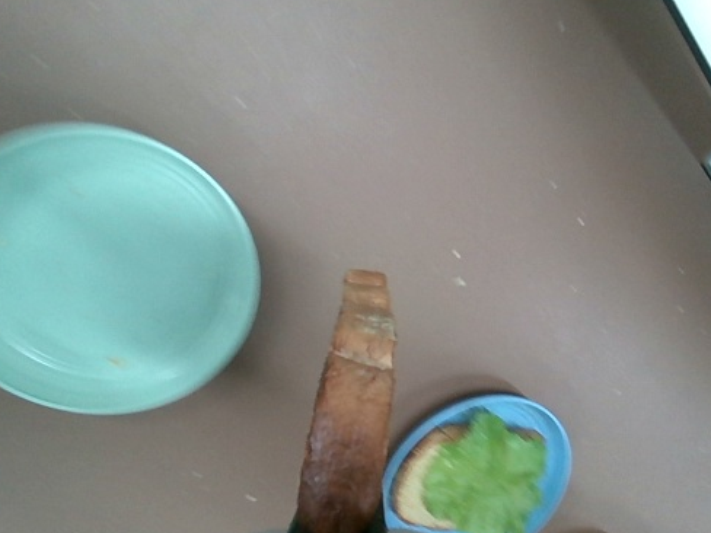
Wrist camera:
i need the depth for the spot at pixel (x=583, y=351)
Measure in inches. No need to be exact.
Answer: about 21 in
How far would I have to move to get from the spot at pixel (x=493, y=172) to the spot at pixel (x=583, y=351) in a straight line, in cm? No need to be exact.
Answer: about 21 cm
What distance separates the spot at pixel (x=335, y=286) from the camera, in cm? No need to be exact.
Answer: about 45 cm
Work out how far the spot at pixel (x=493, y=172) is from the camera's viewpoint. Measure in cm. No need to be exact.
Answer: about 45 cm
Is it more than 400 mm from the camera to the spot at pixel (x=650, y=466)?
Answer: yep
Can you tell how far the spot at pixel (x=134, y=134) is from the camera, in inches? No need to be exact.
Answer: about 14 in
